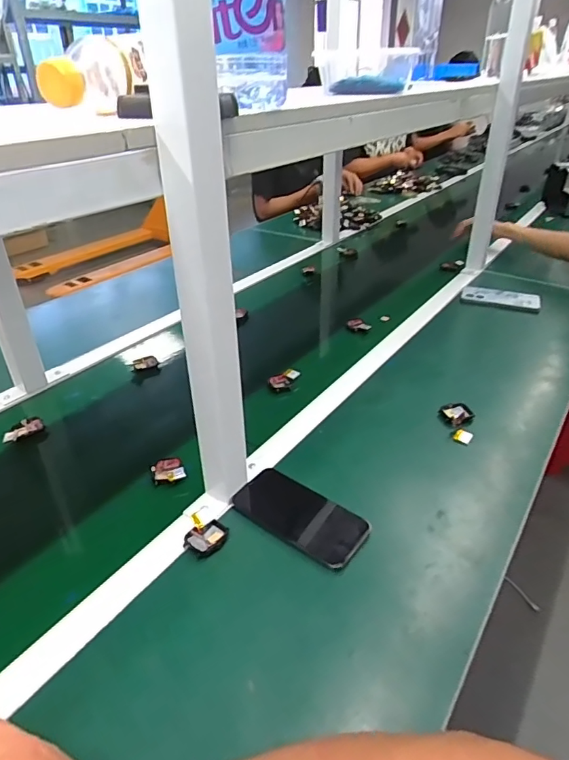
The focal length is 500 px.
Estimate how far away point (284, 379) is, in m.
0.840
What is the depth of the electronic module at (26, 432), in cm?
74.4
